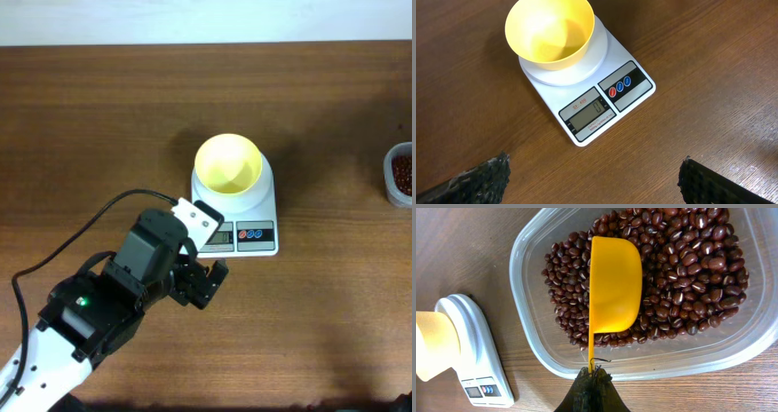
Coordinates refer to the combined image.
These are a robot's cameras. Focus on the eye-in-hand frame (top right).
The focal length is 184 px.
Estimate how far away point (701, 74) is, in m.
0.30
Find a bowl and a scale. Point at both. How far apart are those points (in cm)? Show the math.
Bowl: pixel (551, 31), depth: about 28.8 cm
Scale: pixel (602, 99), depth: about 27.7 cm
Difference in the image plane: about 13.5 cm
Depth difference = 28.8 - 27.7 = 1.1 cm
Total distance = sqrt(difference in the image plane^2 + depth difference^2) = sqrt(13.5^2 + 1.1^2) = 13.5 cm
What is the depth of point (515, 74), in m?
0.32
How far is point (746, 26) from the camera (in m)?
0.33
